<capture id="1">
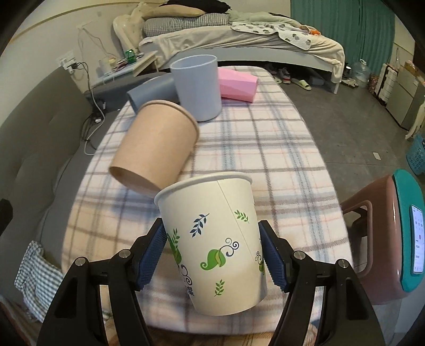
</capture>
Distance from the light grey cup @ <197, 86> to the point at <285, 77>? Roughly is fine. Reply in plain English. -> approx 157 cm
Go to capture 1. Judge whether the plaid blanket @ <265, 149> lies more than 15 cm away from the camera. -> yes
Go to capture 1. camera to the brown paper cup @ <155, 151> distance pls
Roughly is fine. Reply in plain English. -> The camera is 15 cm from the brown paper cup @ <155, 151>.
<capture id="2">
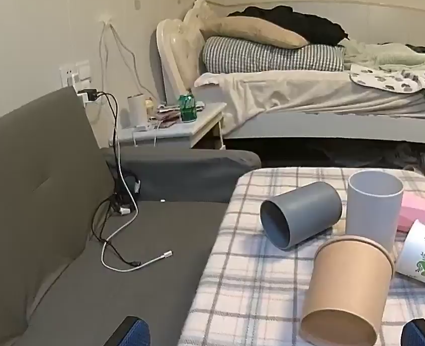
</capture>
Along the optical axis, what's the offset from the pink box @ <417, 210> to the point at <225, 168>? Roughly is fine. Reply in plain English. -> Approximately 59 cm.
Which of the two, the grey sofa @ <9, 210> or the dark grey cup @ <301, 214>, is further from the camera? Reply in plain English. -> My answer is the grey sofa.
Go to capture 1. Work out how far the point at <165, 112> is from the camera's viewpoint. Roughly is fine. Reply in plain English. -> The point at <165, 112> sits about 16 cm away.
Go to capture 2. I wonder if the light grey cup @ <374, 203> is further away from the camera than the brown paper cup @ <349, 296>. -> yes
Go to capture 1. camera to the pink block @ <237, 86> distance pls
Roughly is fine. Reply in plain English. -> Roughly 26 cm from the viewpoint.
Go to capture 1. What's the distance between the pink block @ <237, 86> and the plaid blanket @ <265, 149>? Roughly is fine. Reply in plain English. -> ~13 cm
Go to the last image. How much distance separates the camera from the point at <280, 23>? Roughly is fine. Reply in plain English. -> Around 169 cm.
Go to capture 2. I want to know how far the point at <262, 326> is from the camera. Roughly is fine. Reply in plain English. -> About 29 cm.
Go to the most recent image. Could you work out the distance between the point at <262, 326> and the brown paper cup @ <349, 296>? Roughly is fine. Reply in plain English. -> Around 11 cm.
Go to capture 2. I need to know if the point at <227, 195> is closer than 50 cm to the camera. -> no
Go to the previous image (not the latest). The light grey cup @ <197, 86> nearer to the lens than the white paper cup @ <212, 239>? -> no
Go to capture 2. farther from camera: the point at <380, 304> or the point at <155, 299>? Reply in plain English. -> The point at <155, 299> is the more distant one.
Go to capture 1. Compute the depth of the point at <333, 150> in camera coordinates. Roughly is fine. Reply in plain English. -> I'd estimate 83 cm.
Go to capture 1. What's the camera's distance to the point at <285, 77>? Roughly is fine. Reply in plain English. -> The point at <285, 77> sits about 128 cm away.
